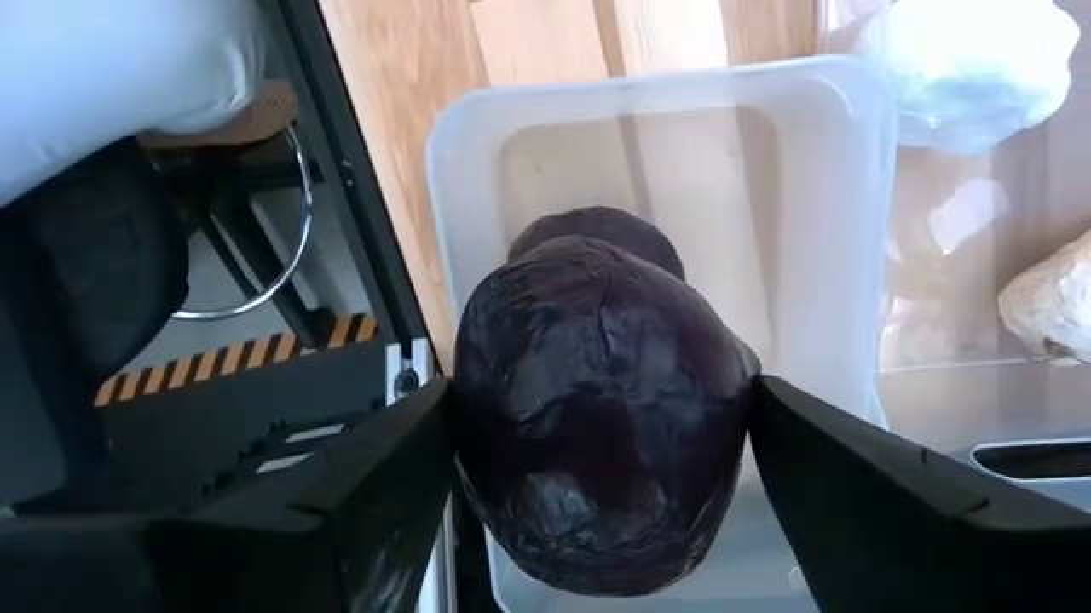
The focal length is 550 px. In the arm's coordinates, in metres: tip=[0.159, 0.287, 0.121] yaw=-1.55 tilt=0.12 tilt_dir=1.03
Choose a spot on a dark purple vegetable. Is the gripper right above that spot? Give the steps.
Dark purple vegetable: pixel (595, 409)
Spot straight below the gripper: (603, 403)
Gap right in the picture ≈ -0.002 m
Gap up in the picture ≈ 0.009 m
Picture right, in the arm's axes = (cos(yaw), sin(yaw)) = (cos(-1.55), sin(-1.55)) = (0.021, -1.000)
Picture up, in the arm's axes = (-sin(yaw), cos(yaw)) = (1.000, 0.021)
Move = gap right × picture right + gap up × picture up = -0.002 × (0.021, -1.000) + 0.009 × (1.000, 0.021) = (0.009, 0.002) m
Goal = tip + move = (0.159, 0.287) + (0.009, 0.002) = (0.168, 0.289) m
Length of the move = √(0.009² + 0.002²) = 0.009 m
Lined up (within 0.02 m)? 0.009 < 0.02, so yes
